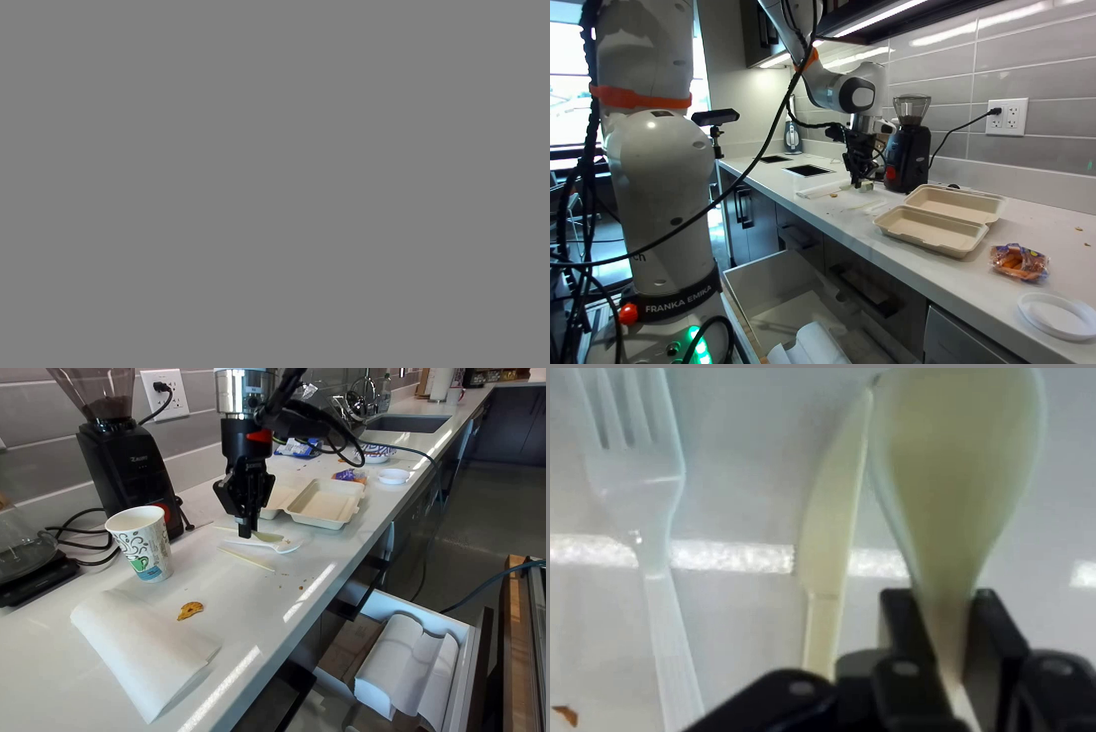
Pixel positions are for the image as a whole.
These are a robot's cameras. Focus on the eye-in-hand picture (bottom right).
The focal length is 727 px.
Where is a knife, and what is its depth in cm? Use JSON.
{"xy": [833, 518], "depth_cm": 22.3}
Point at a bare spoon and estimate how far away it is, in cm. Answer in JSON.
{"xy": [960, 430], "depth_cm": 15.8}
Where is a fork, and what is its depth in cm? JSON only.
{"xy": [642, 475], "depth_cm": 20.3}
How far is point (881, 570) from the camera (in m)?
0.234
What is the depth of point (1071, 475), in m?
0.236
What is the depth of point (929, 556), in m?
0.159
